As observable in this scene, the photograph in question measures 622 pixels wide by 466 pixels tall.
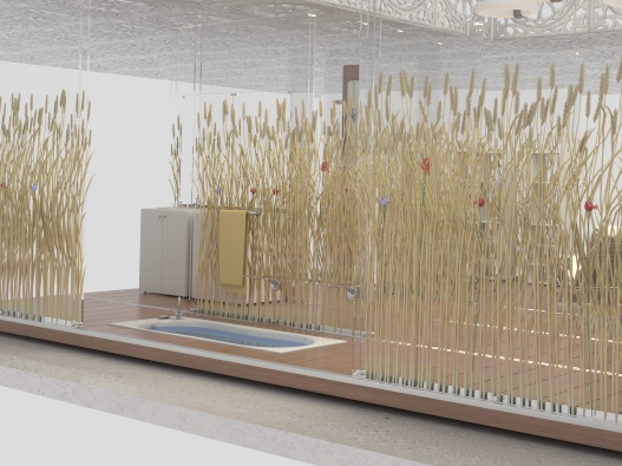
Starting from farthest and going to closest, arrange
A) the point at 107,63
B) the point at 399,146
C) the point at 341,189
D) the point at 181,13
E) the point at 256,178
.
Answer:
the point at 107,63 > the point at 181,13 > the point at 256,178 > the point at 341,189 > the point at 399,146

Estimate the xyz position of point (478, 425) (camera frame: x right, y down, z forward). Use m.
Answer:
(0.88, 1.01, 5.63)

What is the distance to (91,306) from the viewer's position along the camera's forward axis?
29.0ft

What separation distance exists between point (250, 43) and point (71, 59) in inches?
55.5

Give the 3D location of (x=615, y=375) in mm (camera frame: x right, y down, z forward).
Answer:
(1417, 662, 4971)

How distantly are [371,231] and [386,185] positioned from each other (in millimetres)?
276

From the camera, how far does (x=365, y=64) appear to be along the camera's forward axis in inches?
229

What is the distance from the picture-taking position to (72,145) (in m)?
7.49

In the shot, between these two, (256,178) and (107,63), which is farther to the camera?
(107,63)

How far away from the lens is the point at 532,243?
5214 mm

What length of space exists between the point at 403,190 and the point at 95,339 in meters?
2.82

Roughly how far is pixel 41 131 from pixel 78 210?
703 millimetres

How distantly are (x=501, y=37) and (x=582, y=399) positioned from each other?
5.98 ft

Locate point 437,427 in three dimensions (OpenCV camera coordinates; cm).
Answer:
(66, 101, 555)

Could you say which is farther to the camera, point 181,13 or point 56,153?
point 181,13

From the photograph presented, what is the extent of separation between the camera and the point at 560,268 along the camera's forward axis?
16.8 ft

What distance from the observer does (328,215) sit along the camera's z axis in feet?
25.0

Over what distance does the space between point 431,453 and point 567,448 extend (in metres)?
0.70

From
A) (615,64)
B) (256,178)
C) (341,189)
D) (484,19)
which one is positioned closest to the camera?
(615,64)

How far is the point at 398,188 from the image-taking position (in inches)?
225

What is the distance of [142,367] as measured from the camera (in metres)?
7.01

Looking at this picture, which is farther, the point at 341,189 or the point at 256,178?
the point at 256,178

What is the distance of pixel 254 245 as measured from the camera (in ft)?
26.5
